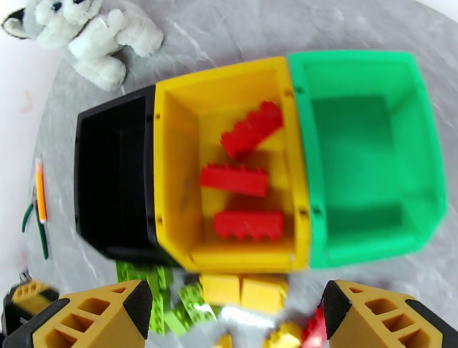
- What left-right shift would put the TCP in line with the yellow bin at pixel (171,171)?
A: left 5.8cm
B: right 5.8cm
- A
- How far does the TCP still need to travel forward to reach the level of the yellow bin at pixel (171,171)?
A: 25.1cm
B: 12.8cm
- B
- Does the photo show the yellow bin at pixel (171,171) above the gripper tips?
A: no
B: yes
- B
